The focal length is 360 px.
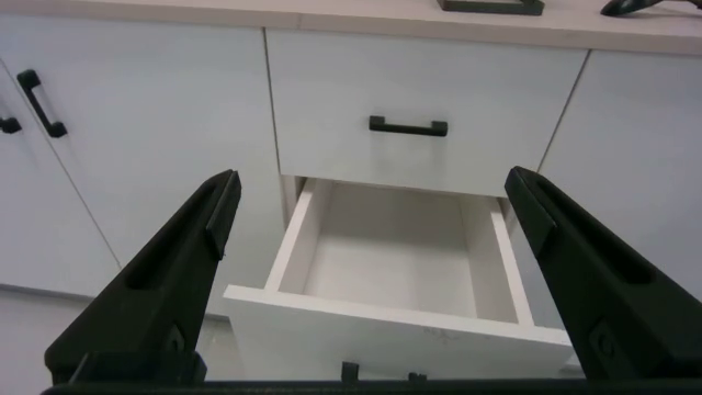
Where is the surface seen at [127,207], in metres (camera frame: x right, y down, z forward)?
(-0.393, 0.006, 0.644)

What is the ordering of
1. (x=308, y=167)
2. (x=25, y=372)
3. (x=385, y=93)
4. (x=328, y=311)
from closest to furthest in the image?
(x=328, y=311) → (x=385, y=93) → (x=308, y=167) → (x=25, y=372)

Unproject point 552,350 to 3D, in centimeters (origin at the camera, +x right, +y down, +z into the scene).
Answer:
(21.3, 15.2, 37.5)

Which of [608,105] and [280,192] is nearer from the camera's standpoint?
[608,105]

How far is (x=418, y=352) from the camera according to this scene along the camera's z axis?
0.414 meters

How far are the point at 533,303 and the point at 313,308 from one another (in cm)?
49.2

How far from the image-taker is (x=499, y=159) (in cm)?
49.7

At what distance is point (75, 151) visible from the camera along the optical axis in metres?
0.584

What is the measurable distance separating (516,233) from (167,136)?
0.560 metres

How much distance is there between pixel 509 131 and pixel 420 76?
140 mm

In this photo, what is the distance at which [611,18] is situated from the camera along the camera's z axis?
0.427 meters

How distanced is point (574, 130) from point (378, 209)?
378 mm

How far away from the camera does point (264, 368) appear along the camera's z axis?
1.607 feet

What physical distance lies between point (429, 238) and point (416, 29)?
408mm

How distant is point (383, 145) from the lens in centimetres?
50.4

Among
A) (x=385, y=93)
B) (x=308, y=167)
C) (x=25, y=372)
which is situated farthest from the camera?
(x=25, y=372)

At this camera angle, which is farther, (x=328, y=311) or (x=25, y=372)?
(x=25, y=372)

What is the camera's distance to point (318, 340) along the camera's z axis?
0.425 metres

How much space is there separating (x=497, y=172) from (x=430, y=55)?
195mm

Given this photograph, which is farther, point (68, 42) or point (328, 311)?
point (68, 42)

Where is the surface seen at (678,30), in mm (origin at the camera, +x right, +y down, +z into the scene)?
(362, -191, 393)

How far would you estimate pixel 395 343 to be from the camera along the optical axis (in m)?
0.408

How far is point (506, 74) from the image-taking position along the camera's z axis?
16.80 inches
